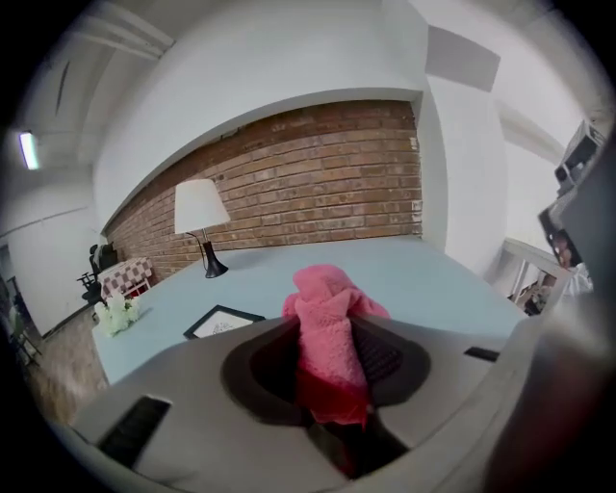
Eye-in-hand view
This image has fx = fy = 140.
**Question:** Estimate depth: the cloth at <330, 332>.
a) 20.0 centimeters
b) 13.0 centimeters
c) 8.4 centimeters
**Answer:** c)

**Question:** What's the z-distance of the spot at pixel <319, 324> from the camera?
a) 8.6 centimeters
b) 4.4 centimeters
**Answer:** a)

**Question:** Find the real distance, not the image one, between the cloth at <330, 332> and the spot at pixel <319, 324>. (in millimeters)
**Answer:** 9 millimeters

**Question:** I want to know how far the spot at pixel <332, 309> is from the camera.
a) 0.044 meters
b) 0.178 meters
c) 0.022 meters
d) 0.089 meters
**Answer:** d)

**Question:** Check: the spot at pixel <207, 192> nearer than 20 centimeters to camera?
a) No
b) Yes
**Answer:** a)

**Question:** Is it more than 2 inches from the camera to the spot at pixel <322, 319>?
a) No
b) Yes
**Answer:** b)

